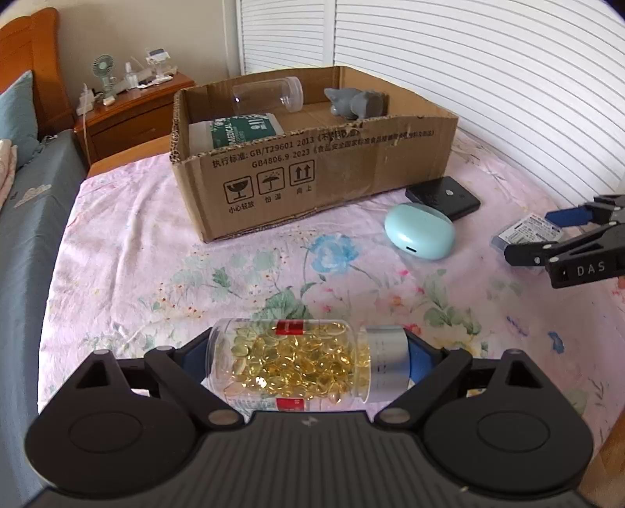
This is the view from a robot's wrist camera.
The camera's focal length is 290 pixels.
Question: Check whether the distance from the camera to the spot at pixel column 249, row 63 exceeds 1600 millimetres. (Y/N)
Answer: N.

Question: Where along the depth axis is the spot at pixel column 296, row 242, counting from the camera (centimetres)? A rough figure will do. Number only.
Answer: 22

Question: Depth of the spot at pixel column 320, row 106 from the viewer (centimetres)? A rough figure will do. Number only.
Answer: 39

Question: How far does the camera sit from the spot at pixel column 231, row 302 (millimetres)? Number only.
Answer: 187

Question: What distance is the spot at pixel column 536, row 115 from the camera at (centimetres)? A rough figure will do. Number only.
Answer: 33

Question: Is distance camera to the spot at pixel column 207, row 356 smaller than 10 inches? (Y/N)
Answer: Y.

